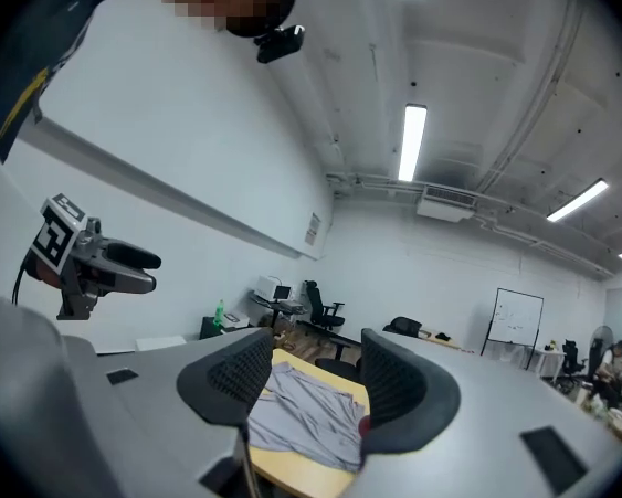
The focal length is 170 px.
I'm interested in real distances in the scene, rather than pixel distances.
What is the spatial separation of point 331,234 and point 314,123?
2.474m

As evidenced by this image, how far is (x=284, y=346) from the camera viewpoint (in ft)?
8.155

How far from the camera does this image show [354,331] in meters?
3.337

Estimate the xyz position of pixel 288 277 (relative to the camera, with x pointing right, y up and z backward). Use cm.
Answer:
(-41.5, -53.9, -312.0)

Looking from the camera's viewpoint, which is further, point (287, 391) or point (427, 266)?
point (427, 266)

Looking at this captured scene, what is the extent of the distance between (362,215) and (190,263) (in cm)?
353.3

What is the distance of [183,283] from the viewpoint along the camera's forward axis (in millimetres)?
1369

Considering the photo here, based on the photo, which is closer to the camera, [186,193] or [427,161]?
[186,193]

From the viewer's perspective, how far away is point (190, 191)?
1.162 meters

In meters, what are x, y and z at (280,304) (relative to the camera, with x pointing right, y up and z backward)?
(-0.378, -0.674, -1.987)

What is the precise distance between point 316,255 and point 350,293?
1.122 meters

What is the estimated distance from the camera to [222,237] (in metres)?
1.710

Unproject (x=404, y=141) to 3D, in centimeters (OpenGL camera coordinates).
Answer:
(111.9, 128.3, -164.5)

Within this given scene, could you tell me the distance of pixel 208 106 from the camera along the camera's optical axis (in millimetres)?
1038

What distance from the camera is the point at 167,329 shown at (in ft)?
4.004

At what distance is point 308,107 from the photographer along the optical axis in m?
1.918

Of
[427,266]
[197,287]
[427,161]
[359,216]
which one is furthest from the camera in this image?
[359,216]

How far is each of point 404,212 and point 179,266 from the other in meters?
4.092

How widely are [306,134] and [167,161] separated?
2.185 m

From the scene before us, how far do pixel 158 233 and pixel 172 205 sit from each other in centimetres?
25.7

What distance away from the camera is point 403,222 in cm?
344.6

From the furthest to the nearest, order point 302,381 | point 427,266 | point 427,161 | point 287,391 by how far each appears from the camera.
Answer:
point 427,266, point 427,161, point 302,381, point 287,391

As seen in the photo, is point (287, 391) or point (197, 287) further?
point (197, 287)
